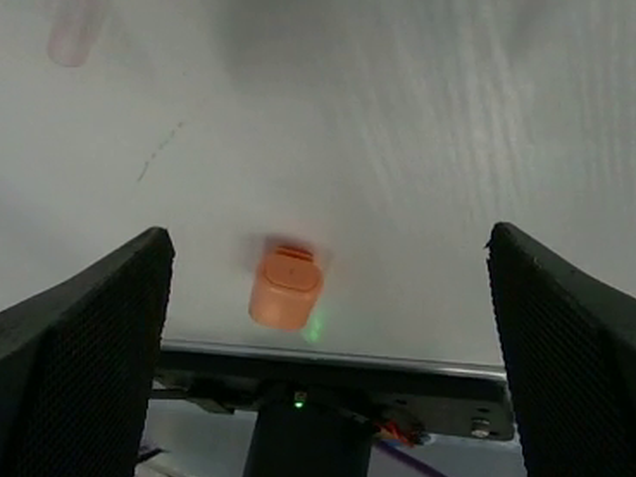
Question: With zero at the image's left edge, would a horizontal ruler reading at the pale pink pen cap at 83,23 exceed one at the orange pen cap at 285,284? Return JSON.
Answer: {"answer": "no"}

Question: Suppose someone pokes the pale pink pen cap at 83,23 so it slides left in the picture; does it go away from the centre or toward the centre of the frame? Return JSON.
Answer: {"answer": "away from the centre"}

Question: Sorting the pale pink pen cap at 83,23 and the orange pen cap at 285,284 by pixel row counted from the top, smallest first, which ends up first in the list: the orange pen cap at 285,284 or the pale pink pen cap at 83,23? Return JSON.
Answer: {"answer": "the pale pink pen cap"}

